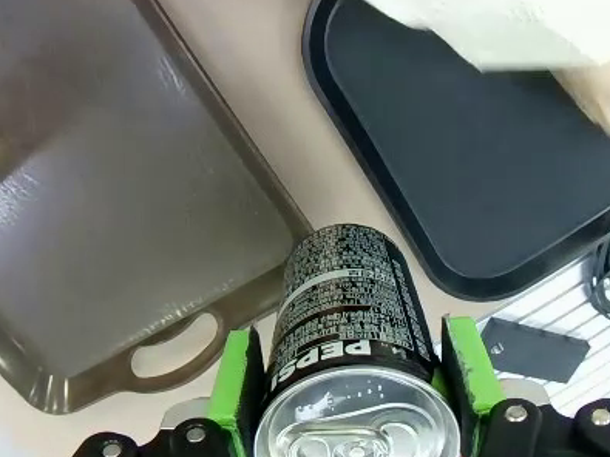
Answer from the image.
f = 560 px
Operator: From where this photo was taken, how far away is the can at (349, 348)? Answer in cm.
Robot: about 12.1 cm
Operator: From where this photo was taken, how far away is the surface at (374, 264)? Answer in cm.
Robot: about 16.4 cm
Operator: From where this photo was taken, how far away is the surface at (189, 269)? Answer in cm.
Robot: about 39.1 cm
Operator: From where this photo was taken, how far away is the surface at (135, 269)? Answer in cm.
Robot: about 38.9 cm
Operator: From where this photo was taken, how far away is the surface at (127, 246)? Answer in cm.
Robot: about 38.1 cm
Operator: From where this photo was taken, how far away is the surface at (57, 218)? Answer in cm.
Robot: about 37.0 cm
